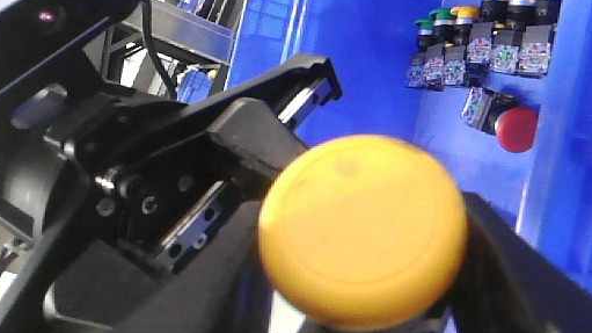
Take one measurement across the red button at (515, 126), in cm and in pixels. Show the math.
True size ≈ 3.3 cm
Edges: (511, 150), (520, 107)
Apparent size = √((520 − 511)² + (150 − 107)²) = 44 px
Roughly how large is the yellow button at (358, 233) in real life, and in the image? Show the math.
True size ≈ 3.4 cm
Edges: (260, 233), (466, 233)
Apparent size = 466 − 260 = 206 px
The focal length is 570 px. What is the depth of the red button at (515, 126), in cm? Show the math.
Distance from the camera = focal length × true size / apparent size = 570 × 3.3 / 44 = 42.8 cm
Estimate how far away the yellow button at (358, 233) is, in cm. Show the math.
Distance from the camera = focal length × true size / apparent size = 570 × 3.4 / 206 = 9.4 cm
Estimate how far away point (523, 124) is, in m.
0.425
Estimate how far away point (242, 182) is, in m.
0.171
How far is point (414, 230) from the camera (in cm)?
9.1
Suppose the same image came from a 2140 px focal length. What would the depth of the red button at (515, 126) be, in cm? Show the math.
Distance from the camera = focal length × true size / apparent size = 2140 × 3.3 / 44 = 160.5 cm
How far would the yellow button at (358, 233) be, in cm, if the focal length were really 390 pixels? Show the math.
Distance from the camera = focal length × true size / apparent size = 390 × 3.4 / 206 = 6.4 cm
